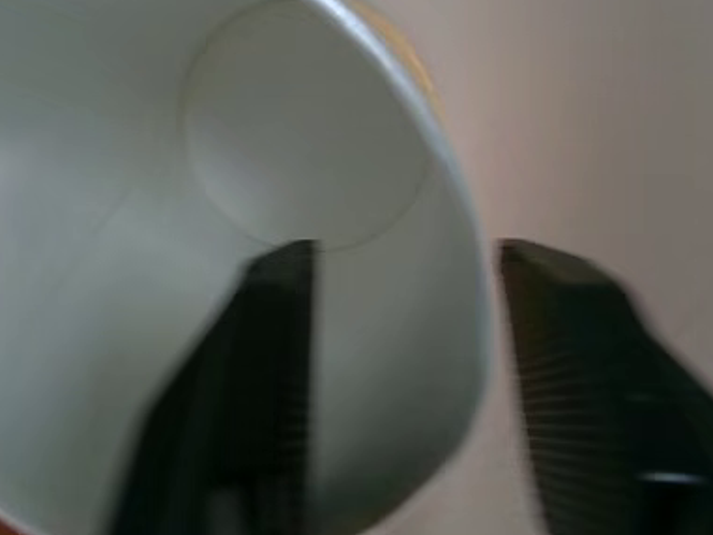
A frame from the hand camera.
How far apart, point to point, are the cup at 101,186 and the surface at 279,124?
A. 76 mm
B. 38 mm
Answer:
B
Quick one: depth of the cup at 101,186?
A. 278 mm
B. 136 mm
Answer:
B
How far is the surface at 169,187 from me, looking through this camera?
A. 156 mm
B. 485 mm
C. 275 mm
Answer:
A
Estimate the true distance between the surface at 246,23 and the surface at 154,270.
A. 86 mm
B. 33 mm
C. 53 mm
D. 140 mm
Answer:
C
